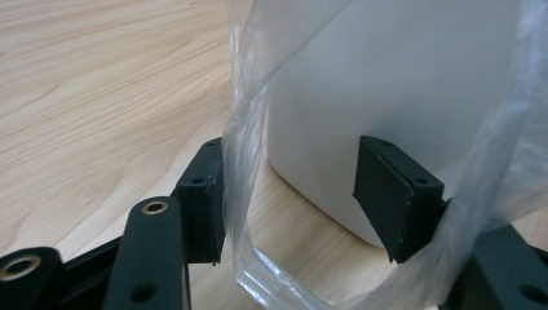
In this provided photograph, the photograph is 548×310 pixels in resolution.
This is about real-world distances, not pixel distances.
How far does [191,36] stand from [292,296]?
24.1 centimetres

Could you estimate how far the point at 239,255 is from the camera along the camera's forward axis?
0.426ft

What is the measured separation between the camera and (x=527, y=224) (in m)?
0.174

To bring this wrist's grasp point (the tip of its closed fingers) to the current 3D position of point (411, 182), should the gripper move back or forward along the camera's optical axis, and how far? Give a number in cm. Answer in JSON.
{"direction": "back", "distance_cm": 4.1}

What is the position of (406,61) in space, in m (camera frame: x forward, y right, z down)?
(0.084, 0.040, -0.028)

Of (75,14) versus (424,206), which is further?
(75,14)

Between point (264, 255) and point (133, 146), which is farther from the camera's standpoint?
point (133, 146)

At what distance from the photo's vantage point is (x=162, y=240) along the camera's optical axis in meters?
0.059

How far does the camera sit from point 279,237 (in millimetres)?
150

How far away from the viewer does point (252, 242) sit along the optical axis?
146 millimetres

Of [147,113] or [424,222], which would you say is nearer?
[424,222]

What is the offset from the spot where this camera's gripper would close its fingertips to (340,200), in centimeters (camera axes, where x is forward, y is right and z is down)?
(2.7, 2.4, 1.5)

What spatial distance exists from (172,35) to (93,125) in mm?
123

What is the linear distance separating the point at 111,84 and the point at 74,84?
2.6 centimetres

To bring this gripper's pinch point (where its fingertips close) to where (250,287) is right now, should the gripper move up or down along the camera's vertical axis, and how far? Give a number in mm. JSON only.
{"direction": "down", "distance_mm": 50}

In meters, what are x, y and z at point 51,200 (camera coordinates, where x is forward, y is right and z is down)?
(0.148, -0.119, 0.024)

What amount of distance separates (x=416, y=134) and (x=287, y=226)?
87 mm

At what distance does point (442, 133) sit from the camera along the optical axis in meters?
0.087

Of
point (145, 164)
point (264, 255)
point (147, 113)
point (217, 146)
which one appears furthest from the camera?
point (147, 113)

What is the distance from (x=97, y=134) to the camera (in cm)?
17.9

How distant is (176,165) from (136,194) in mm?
27

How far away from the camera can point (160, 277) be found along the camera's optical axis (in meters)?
0.050

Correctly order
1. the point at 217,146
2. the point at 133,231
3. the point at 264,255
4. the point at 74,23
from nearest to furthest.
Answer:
the point at 133,231 < the point at 217,146 < the point at 264,255 < the point at 74,23

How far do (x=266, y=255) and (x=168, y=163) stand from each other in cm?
8.2

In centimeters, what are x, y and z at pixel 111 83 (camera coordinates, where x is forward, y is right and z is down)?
(21.1, -12.3, -5.4)

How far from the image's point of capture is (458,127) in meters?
0.084

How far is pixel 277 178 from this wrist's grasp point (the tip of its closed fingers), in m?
0.061
